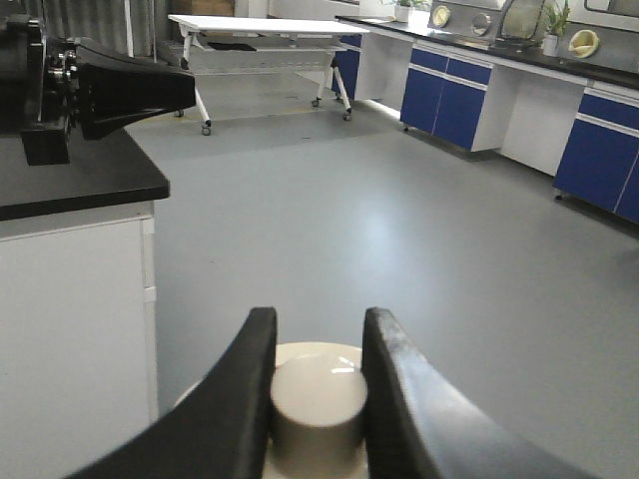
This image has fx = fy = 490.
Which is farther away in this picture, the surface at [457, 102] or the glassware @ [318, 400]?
surface at [457, 102]

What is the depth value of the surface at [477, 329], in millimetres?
1834

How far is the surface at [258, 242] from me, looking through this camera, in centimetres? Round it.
226

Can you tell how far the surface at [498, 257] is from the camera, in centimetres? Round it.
235

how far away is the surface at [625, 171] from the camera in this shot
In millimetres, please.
2654

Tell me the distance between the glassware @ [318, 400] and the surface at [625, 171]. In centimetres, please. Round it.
305

